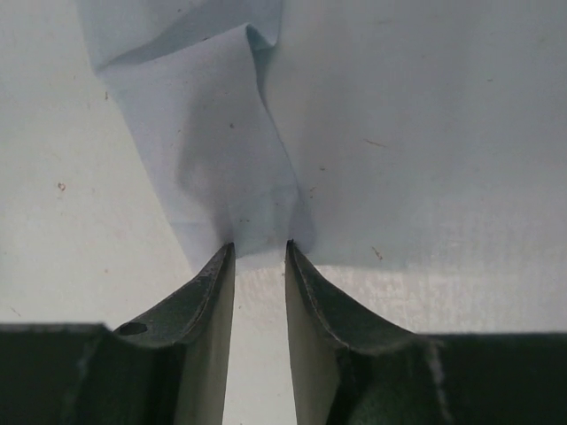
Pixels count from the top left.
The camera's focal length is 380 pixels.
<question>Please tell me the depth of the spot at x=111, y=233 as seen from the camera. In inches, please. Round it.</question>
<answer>7 in, roughly.</answer>
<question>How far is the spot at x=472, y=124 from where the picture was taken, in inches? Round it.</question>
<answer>It's about 4 in away.</answer>
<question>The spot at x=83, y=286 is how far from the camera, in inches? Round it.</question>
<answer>Estimated at 8 in.</answer>
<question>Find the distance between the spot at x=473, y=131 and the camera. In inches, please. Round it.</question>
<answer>About 5 in.</answer>
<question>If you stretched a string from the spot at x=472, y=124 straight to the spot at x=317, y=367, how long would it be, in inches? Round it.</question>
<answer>Around 3 in.</answer>
